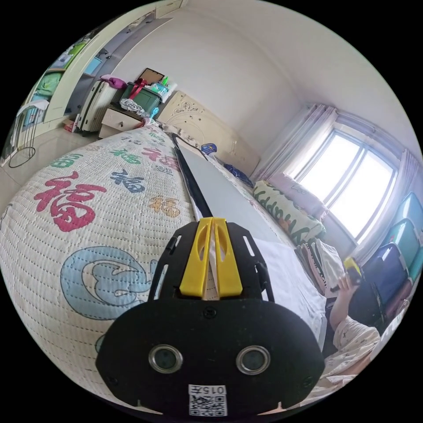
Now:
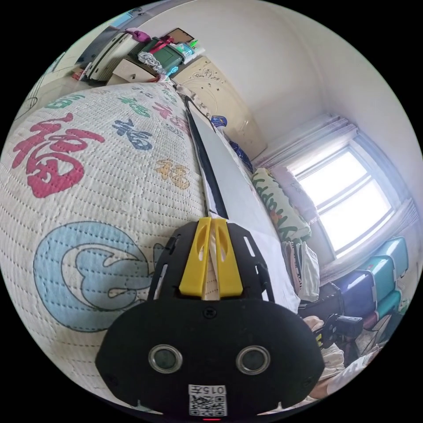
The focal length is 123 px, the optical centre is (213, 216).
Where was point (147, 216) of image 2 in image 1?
[144, 240]
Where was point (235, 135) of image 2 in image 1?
[227, 157]
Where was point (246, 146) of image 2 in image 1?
[240, 165]
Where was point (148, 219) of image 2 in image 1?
[145, 242]
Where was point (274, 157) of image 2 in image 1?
[269, 167]
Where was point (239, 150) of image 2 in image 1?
[234, 170]
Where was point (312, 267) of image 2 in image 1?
[333, 262]
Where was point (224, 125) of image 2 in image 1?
[215, 150]
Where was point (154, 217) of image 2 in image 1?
[150, 241]
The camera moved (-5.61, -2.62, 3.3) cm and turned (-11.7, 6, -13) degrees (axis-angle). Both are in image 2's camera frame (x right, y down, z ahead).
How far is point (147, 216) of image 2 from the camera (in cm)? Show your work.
In image 1: (144, 240)
Lens distortion: too large to triangulate
Depth by eye ~ 15.3 cm
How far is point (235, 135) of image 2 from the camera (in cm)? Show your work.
In image 1: (227, 157)
Lens distortion: too large to triangulate
Depth by eye ~ 234.7 cm
